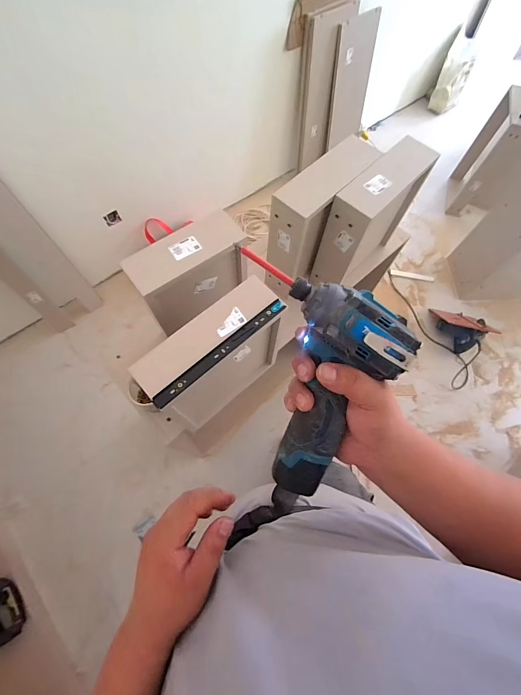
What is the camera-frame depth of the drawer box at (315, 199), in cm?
89.4
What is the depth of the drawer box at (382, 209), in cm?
90.2
